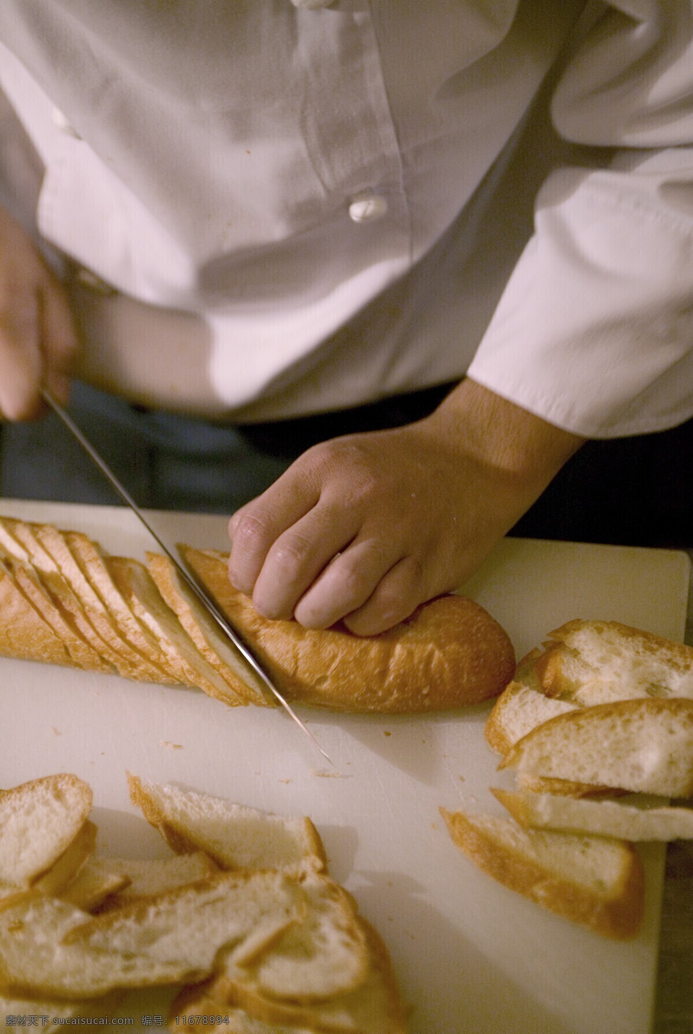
Input: What is the depth value of the bread knife at (180,568)? Measure in millimetres.
Output: ~414 millimetres
